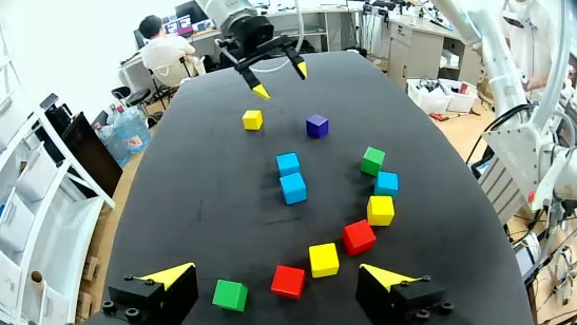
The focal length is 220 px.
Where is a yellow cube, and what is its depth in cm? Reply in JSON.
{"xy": [323, 254], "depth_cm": 23.9}
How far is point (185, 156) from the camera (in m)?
0.44
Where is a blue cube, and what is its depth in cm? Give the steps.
Position in the image: (294, 191)
Endpoints: (290, 174), (297, 202)
Size in pixels = √((297 − 290)² + (202 − 174)²) = 29 px
Physical size ≈ 4.1 cm
Depth = focal length × physical size / size in pixels = 220 × 4.1 / 29 = 31.1 cm
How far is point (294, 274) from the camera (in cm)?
22.9
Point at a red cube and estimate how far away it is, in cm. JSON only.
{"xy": [358, 234], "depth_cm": 24.7}
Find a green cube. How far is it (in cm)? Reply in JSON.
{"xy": [229, 292], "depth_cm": 22.4}
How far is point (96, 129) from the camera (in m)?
1.47
